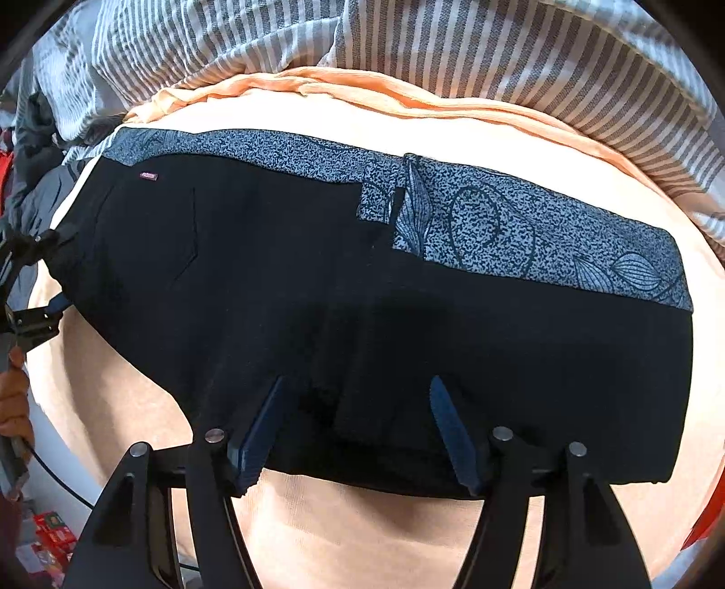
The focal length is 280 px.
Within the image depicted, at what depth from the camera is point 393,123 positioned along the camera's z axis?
19.4 cm

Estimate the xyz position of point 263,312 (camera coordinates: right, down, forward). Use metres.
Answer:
(-0.051, 0.002, 0.145)

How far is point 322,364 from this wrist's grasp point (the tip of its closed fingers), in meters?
0.021

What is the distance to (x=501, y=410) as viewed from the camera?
4.61 inches

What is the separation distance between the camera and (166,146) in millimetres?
175

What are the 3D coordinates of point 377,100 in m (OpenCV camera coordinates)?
(0.015, -0.176, 0.191)

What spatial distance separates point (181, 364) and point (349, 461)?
11.3cm

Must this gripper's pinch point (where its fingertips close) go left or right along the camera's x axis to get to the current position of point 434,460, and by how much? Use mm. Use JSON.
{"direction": "right", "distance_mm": 34}

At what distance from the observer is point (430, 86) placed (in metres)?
0.174

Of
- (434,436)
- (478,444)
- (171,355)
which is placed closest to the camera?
(478,444)

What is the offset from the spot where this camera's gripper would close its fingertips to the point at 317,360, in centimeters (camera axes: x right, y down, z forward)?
(-2.1, -1.1, 0.5)

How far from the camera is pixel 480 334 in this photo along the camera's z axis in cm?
12.9

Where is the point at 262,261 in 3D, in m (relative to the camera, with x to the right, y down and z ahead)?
(-0.056, -0.027, 0.155)

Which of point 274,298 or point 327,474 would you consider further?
point 274,298

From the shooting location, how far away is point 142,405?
14.5cm

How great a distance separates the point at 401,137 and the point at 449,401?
0.195 metres

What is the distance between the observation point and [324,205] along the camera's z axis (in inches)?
6.28

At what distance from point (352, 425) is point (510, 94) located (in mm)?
258

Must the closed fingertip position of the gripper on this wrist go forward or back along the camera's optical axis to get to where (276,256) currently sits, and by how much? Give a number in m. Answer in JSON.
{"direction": "forward", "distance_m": 0.025}

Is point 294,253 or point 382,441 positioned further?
point 294,253

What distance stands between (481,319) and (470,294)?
0.014 metres

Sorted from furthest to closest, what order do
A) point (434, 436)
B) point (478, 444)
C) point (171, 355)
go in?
point (171, 355) > point (434, 436) > point (478, 444)

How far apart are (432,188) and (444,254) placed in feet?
0.130

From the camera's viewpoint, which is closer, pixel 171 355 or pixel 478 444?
pixel 478 444

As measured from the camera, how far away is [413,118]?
19.2 centimetres

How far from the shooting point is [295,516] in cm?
12.8

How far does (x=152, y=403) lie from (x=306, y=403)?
0.390 feet
